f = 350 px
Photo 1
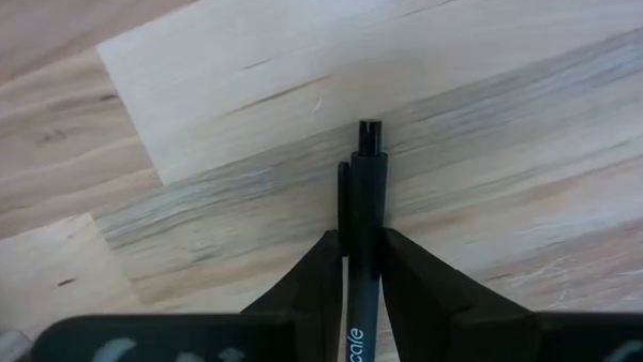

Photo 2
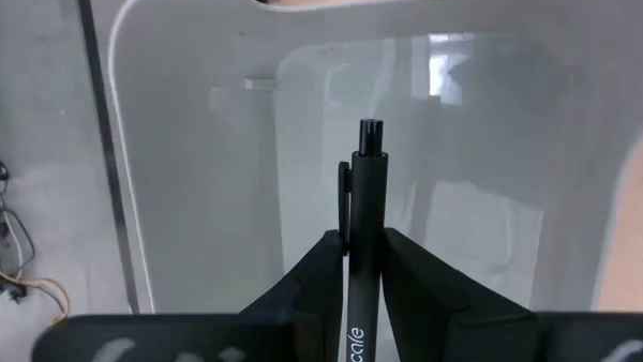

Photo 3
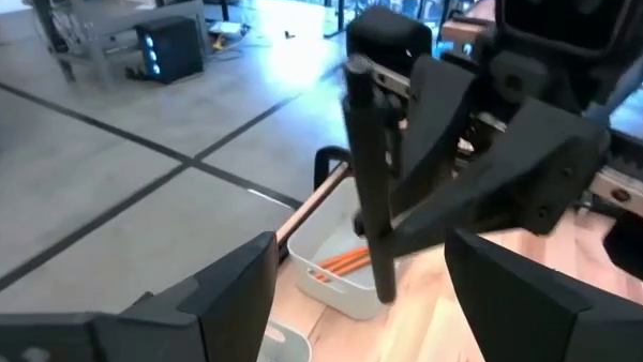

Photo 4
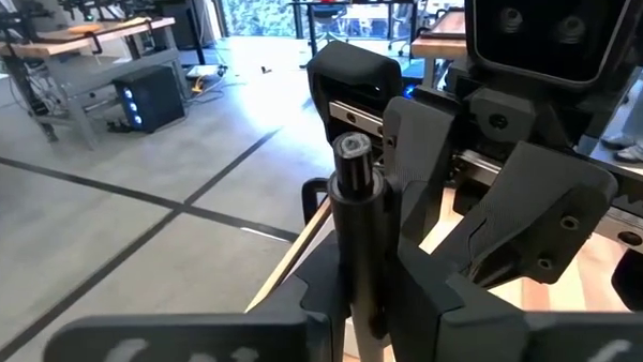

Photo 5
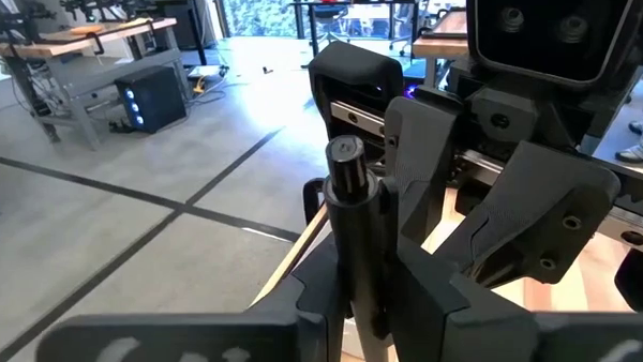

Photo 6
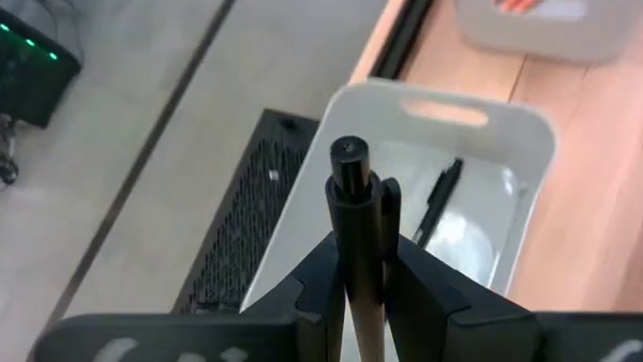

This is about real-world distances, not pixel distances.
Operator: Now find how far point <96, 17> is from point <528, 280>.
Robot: 280.6 centimeters
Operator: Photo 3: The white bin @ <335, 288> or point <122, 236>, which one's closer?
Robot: the white bin @ <335, 288>
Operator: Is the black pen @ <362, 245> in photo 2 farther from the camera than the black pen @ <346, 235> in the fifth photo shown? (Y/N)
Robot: Y
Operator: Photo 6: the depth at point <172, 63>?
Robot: 182.7 centimeters
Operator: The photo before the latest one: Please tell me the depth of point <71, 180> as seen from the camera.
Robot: 259.7 centimeters
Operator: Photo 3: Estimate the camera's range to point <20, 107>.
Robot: 277.1 centimeters
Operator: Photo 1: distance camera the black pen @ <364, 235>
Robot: 10.1 centimeters
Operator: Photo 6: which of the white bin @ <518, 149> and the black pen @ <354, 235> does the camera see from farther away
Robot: the white bin
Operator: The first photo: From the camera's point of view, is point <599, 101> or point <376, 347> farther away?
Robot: point <376, 347>
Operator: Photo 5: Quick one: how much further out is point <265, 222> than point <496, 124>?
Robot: 187.1 centimeters
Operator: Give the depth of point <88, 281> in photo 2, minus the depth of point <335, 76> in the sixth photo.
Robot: 56.7 centimeters
